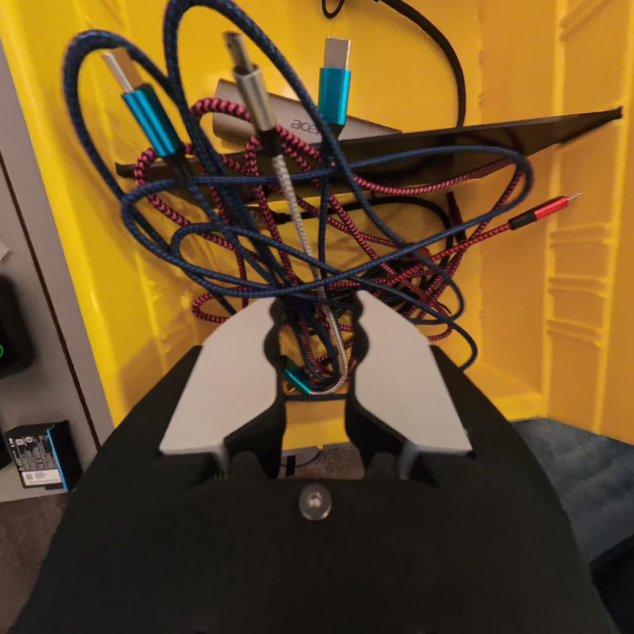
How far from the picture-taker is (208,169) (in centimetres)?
9.0

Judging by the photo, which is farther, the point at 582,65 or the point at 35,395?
the point at 35,395

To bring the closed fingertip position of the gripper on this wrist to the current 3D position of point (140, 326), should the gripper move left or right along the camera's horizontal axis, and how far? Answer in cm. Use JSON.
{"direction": "left", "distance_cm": 7.1}

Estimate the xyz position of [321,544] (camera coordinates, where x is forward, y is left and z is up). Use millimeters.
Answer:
(44, -1, -37)

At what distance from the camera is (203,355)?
8.7cm

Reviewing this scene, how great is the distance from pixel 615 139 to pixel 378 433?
5.98 inches

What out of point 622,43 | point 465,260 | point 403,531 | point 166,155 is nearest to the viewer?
point 403,531

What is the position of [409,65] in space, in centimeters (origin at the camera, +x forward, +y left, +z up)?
(16.5, -5.7, 15.6)

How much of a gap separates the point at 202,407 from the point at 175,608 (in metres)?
0.039

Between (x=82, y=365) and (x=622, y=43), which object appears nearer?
(x=622, y=43)

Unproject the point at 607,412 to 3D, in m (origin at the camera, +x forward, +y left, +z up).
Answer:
(0.126, -0.138, -0.045)

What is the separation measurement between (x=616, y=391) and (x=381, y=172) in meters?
0.148

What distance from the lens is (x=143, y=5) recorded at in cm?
13.0

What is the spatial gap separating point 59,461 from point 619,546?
460 millimetres

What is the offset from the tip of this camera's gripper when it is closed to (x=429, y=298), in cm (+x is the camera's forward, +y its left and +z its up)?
(2.4, -7.1, 0.1)

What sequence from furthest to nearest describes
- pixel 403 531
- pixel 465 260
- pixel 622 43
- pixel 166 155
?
pixel 465 260, pixel 622 43, pixel 166 155, pixel 403 531

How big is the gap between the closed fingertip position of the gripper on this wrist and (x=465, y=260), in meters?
0.120

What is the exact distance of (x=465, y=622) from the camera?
3.7 centimetres

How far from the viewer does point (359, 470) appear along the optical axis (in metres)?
1.001

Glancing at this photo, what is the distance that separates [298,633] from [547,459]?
29.4 cm

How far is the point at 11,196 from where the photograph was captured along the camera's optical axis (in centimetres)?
18.1

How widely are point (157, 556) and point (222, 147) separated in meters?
0.193

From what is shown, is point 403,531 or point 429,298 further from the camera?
point 429,298

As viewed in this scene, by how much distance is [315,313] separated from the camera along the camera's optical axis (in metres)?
0.146

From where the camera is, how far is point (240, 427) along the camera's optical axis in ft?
0.215

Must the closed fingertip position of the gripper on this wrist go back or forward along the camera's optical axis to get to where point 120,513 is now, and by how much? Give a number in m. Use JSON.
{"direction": "back", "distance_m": 0.092}

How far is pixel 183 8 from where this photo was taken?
0.203 ft
